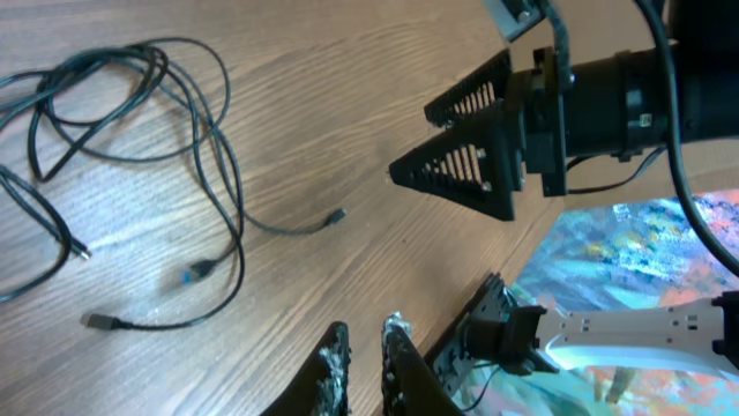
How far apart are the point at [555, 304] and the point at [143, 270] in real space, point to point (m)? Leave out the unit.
1.180
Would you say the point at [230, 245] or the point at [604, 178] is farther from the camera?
point at [604, 178]
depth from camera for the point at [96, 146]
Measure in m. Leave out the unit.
0.351
